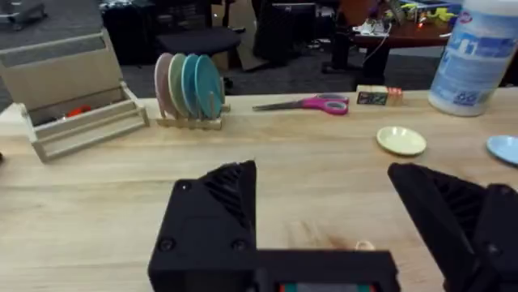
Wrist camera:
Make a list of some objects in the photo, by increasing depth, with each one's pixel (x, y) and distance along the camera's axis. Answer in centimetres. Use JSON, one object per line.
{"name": "blue plate", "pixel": [505, 148], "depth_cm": 50.1}
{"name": "green plate", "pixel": [176, 66], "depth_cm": 50.6}
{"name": "blue plate", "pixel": [188, 79], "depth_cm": 50.6}
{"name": "pink plate", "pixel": [161, 69], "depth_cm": 51.0}
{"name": "small yellow plate", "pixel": [400, 140], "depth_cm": 51.9}
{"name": "blue plate", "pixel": [207, 77], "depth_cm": 52.3}
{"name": "orange object", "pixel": [83, 109], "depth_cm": 55.6}
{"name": "wooden box", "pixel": [68, 104], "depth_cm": 57.0}
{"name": "pink scissors", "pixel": [329, 103], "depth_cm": 61.2}
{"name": "black office chair", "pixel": [189, 30], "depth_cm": 248.7}

